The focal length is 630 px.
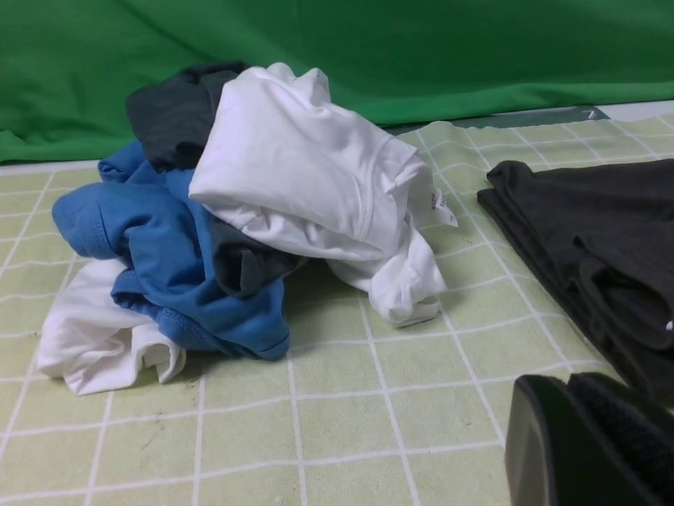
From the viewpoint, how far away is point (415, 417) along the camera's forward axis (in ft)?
1.01

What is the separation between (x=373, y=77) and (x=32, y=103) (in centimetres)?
32.4

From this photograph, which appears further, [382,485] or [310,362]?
[310,362]

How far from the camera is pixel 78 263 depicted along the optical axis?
0.43 m

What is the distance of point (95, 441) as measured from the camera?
0.30m

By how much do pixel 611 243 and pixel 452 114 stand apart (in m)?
0.30

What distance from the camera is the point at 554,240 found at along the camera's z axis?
1.368 feet

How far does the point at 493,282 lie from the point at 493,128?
256 mm

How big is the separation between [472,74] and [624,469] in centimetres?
58.9

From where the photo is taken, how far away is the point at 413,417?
12.10 inches

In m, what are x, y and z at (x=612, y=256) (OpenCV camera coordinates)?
(0.148, 0.002, 0.349)

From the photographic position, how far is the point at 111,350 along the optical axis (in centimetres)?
33.0

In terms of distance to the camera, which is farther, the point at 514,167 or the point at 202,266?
the point at 514,167

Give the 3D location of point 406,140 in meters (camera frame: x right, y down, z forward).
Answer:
(0.063, -0.103, 0.581)

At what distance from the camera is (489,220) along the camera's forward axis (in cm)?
46.3

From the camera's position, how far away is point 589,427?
97 mm

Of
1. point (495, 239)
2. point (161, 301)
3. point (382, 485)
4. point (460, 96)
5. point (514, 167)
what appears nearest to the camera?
point (382, 485)

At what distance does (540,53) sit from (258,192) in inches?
16.14

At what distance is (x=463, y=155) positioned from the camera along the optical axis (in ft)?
1.80

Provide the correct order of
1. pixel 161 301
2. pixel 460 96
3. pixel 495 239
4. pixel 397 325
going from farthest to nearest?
pixel 460 96 → pixel 495 239 → pixel 397 325 → pixel 161 301

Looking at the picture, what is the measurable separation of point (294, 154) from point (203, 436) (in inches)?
6.31

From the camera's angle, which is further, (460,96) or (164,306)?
(460,96)

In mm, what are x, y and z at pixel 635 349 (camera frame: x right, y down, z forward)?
(148, 48, 321)
